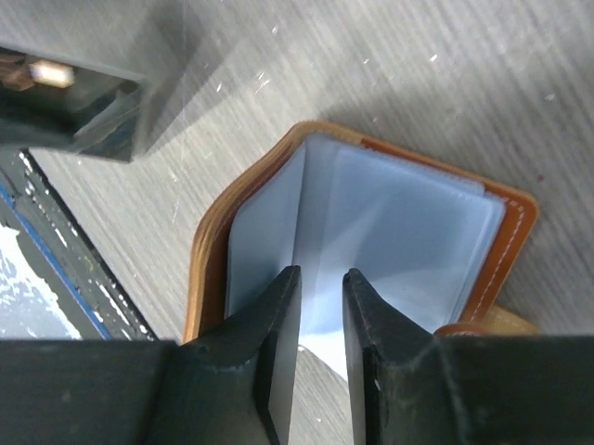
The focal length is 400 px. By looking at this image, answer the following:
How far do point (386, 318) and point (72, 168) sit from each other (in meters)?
0.232

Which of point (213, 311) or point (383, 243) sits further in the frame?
point (383, 243)

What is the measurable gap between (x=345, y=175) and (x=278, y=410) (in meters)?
0.076

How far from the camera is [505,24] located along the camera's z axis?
0.322 ft

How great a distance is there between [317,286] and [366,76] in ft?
0.257

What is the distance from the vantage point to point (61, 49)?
0.688ft

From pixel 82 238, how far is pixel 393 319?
0.260 m

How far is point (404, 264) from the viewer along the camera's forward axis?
13.4 centimetres

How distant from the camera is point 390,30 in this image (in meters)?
0.115

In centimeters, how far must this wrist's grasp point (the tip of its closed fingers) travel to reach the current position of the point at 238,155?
6.2

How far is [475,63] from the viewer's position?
106 mm

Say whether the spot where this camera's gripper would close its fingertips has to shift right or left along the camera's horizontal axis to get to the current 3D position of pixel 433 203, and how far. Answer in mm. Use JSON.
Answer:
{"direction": "right", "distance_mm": 34}

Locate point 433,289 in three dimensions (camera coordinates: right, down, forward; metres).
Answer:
(0.046, 0.023, 0.131)

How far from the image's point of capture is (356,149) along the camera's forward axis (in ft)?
0.421

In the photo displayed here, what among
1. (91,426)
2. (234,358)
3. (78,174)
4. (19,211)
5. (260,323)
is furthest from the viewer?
(19,211)

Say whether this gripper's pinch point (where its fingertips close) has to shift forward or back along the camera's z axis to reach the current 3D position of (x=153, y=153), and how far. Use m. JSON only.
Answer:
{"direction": "forward", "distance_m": 0.054}

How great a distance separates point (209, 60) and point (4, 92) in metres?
0.069

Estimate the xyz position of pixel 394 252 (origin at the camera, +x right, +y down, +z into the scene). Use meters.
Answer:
(0.033, 0.010, 0.134)

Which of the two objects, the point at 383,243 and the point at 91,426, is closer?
the point at 91,426

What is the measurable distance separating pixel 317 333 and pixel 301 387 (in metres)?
0.066

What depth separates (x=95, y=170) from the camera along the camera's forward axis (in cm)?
24.1

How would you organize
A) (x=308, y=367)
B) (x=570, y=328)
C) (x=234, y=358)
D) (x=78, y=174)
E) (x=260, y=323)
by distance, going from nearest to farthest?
(x=234, y=358) < (x=260, y=323) < (x=570, y=328) < (x=308, y=367) < (x=78, y=174)

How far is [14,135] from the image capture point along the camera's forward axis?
15.9 centimetres

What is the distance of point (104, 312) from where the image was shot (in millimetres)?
319

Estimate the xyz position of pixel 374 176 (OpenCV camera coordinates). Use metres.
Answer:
(0.025, -0.015, 0.128)

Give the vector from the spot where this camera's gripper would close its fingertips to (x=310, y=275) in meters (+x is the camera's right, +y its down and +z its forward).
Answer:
(-0.003, 0.000, 0.004)

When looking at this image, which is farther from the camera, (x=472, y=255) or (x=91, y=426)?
(x=472, y=255)
